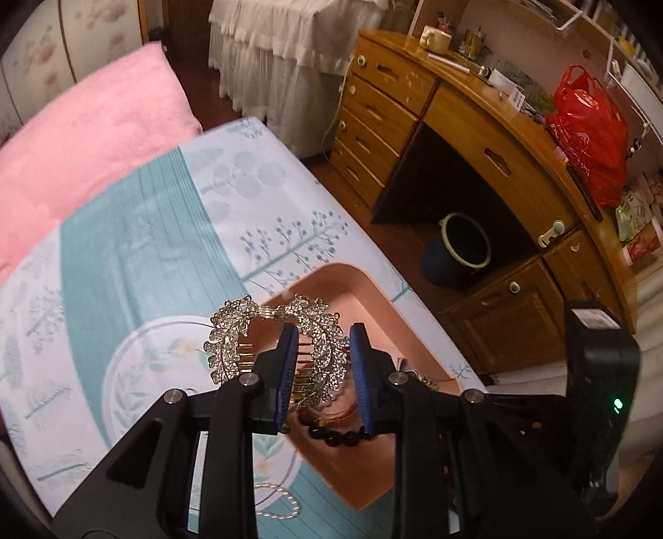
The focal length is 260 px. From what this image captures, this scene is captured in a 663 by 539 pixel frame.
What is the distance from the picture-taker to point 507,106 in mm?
466

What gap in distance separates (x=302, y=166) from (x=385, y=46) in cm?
60.0

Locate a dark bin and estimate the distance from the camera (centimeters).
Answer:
(460, 248), 88.8 centimeters

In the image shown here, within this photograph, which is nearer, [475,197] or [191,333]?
[191,333]

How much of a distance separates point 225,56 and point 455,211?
5.442ft

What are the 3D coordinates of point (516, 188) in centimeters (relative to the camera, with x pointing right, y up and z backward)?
(46.5, 17.6, -47.3)

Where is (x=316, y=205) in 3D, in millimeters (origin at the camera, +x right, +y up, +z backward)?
(-10, 63, -289)

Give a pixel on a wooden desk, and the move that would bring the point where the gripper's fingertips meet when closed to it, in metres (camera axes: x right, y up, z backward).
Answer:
(477,124), offset (0.377, 0.372, -0.353)

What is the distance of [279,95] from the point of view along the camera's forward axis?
3.151ft

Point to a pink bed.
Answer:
[83,136]

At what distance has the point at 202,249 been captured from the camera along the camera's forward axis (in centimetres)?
24.4

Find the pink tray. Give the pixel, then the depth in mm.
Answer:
(364, 286), 220 mm

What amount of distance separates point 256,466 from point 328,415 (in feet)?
0.274

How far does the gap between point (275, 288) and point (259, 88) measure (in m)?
1.264

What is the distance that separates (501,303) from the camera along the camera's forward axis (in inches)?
25.98

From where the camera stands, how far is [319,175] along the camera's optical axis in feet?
3.850

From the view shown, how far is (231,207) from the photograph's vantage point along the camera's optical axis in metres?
0.272

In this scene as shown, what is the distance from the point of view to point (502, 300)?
0.654m

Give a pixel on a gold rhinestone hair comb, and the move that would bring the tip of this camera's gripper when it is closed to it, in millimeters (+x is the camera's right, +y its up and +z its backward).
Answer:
[318,353], offset (-3, -11, 10)

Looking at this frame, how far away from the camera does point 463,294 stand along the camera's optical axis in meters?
1.036

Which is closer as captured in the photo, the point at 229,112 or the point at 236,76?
the point at 236,76

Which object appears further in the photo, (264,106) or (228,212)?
(264,106)
